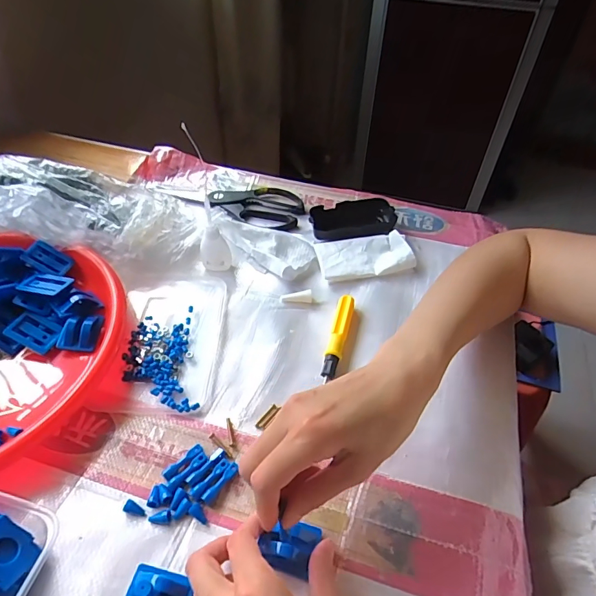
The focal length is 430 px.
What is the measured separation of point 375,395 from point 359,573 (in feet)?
0.449

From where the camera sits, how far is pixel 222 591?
0.259m

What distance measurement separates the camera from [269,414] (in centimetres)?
38.9

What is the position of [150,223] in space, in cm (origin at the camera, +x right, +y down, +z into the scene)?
(-17.4, -8.8, 50.8)

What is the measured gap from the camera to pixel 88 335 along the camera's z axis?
43.3 cm

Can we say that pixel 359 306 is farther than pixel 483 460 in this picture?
Yes

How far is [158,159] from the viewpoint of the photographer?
66.3 centimetres

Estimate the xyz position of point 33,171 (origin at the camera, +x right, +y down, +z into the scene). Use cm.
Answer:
(-32.2, -15.4, 52.5)

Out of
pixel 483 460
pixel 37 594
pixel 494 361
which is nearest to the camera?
pixel 37 594

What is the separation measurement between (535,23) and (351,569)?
238.3 cm

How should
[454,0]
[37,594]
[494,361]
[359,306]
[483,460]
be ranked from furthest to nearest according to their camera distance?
[454,0] > [359,306] > [494,361] > [483,460] > [37,594]

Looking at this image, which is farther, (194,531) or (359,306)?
(359,306)

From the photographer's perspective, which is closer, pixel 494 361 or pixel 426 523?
pixel 426 523

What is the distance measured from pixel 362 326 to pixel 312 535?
0.215 meters

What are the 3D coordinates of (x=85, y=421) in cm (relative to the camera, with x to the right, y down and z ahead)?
(-18.9, 11.0, 38.1)

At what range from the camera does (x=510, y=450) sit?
0.374 metres

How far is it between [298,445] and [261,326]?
21.6 centimetres

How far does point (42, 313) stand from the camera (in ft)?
1.434

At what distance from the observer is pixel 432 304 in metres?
0.375

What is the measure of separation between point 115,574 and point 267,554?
108 mm

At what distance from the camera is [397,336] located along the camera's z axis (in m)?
0.344

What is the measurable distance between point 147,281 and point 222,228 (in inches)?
4.46

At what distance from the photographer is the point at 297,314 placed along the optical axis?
0.475m
